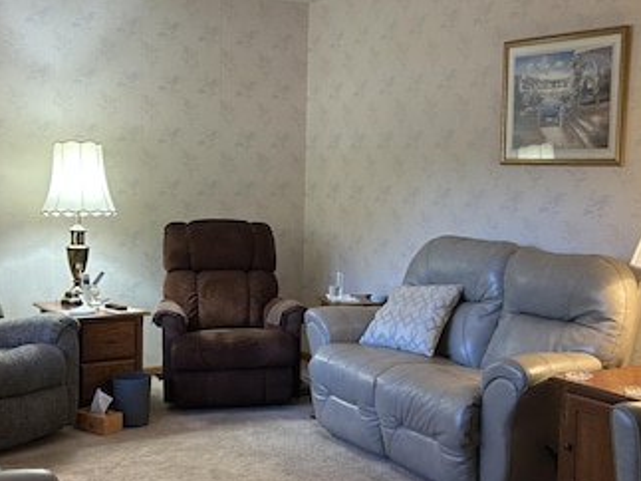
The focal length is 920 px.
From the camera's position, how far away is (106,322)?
4859 millimetres

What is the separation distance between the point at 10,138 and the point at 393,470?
9.65ft

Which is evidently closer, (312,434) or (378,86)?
(312,434)

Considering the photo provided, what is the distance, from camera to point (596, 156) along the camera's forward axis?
4334 millimetres

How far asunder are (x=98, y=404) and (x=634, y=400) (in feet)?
8.74

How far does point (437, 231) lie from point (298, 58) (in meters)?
1.81

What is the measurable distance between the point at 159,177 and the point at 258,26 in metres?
1.23

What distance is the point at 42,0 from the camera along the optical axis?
5.36 metres

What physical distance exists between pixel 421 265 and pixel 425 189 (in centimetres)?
64

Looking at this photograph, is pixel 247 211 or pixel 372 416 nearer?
pixel 372 416

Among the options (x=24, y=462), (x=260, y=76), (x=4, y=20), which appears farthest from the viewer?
(x=260, y=76)

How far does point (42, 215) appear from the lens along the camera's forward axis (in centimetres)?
546

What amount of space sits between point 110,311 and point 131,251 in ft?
3.12

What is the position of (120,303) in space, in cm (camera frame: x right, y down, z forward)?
(-121, 38, 549)

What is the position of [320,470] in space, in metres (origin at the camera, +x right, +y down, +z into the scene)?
(0.00, 1.04, 4.12)

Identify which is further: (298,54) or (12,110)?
(298,54)

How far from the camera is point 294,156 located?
6442mm

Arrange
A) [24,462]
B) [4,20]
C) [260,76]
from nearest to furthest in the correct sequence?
[24,462], [4,20], [260,76]

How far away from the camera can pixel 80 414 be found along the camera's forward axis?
4685mm

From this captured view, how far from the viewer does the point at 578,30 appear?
4.42m

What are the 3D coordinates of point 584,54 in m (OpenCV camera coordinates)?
(1.24, -0.87, 4.38)

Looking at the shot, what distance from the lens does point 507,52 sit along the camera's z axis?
15.7 ft

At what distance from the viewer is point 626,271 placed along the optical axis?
4.03 m
